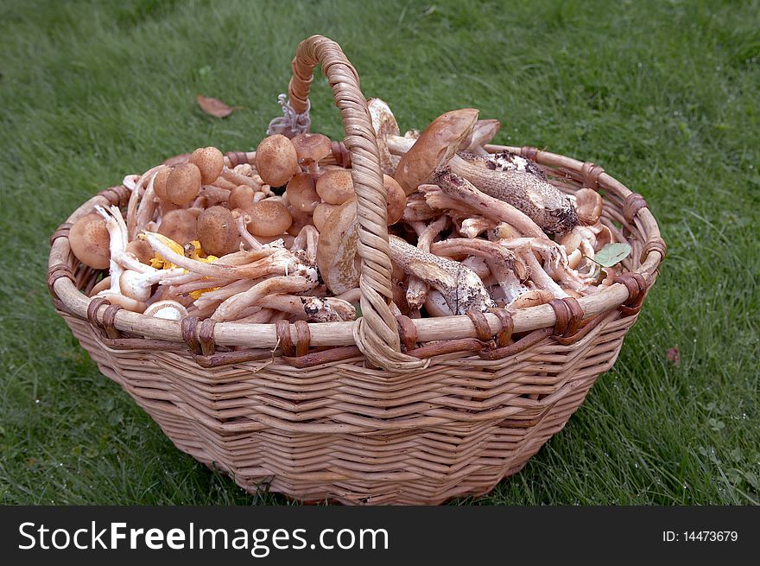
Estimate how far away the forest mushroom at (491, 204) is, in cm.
82.5
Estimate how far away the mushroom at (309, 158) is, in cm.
84.6
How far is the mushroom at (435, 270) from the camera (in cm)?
77.7
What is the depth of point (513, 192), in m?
0.844
